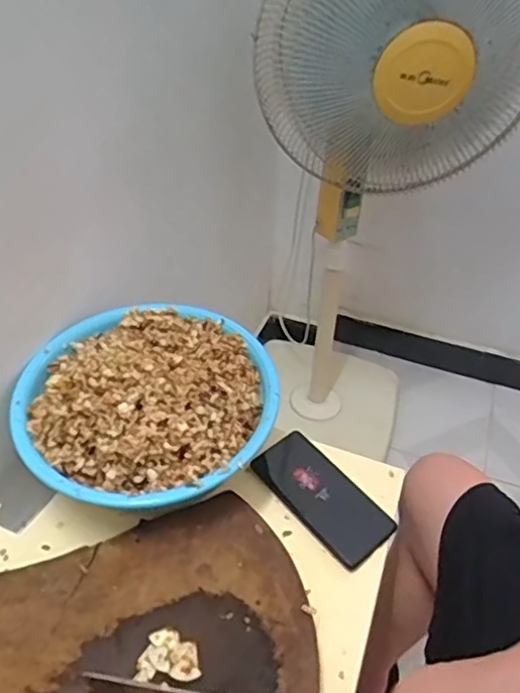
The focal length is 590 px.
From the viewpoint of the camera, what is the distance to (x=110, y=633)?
0.52 m

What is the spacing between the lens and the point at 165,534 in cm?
57.9

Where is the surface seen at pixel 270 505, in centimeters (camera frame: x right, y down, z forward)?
(1.2, 17.2, 64.2)

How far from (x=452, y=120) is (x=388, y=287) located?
1.764 ft

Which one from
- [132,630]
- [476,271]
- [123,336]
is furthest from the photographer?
[476,271]

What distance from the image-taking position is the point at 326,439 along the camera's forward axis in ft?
4.11

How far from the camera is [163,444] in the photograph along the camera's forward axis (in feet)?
1.82

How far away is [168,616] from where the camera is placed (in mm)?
521

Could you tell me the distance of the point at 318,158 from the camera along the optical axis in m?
0.82

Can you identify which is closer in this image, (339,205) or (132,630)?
(132,630)

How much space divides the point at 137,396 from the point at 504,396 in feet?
3.37

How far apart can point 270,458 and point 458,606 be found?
0.25m

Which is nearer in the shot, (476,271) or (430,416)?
(476,271)

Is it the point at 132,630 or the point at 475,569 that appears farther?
the point at 475,569

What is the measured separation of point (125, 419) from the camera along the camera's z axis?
562 mm

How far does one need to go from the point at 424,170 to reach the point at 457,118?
0.345 ft

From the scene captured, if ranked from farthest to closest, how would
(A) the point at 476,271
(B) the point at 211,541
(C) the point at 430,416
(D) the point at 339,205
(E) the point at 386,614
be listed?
(C) the point at 430,416
(A) the point at 476,271
(D) the point at 339,205
(E) the point at 386,614
(B) the point at 211,541

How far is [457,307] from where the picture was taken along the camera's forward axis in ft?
4.06

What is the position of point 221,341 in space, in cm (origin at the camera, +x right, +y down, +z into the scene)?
(-4.2, -0.6, 65.2)

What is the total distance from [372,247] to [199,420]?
0.71 m

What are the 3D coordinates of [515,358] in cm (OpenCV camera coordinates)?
(57.5, 2.7, 129.7)

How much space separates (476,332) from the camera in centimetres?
128.4

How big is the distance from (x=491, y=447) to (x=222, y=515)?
0.88 m
